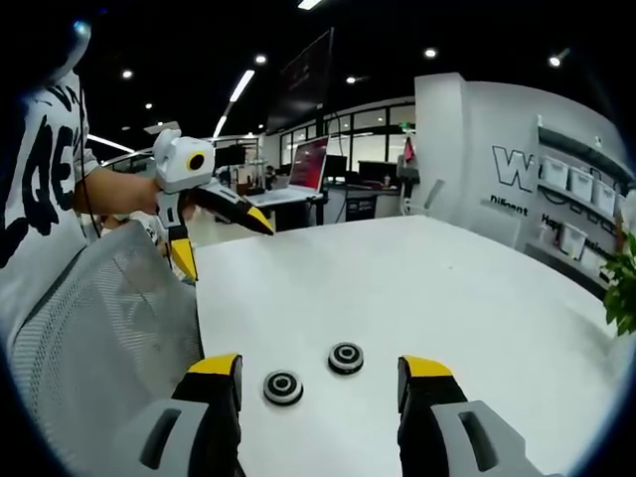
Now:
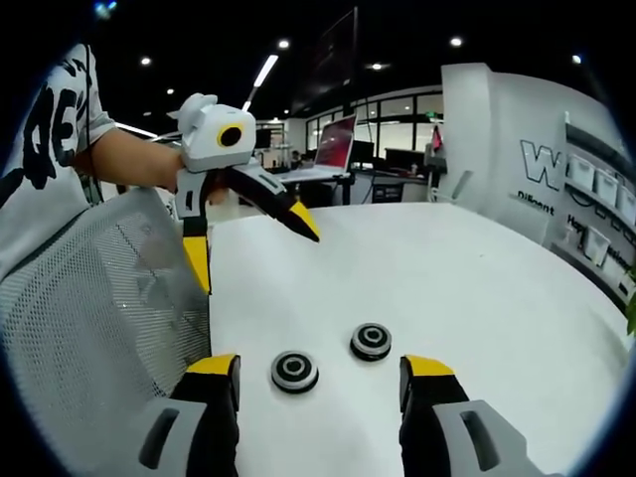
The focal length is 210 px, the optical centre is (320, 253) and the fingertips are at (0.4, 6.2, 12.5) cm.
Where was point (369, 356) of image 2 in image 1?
[345, 370]
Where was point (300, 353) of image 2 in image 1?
[287, 372]
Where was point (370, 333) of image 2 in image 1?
[344, 351]
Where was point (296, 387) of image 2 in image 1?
[285, 400]
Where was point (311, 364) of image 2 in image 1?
[296, 381]
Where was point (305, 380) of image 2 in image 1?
[292, 394]
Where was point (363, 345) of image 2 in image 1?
[338, 361]
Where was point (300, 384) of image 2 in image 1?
[288, 398]
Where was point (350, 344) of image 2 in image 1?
[327, 361]
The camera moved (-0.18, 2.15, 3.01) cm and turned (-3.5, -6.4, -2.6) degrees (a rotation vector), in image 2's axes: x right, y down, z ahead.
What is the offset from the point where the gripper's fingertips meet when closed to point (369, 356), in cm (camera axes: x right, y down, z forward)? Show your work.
Match in image 1: (345, 370)
Lens distortion: too large to triangulate
Depth by eye ≈ 18.7 cm
Right of the camera ≈ 4.9 cm
Down from the camera ≈ 10.2 cm
Offset = (right, down, depth) - fingertips = (4.9, 10.2, 18.7) - (0.4, 6.2, 12.5) = (4.5, 4.0, 6.2) cm
Between the fingers? no
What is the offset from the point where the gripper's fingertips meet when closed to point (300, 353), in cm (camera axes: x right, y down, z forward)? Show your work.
Match in image 1: (287, 372)
Lens distortion: too large to triangulate
Depth by eye ≈ 18.4 cm
Right of the camera ≈ -1.9 cm
Down from the camera ≈ 9.6 cm
Offset = (right, down, depth) - fingertips = (-1.9, 9.6, 18.4) - (0.4, 6.2, 12.5) = (-2.3, 3.4, 5.9) cm
Between the fingers? no
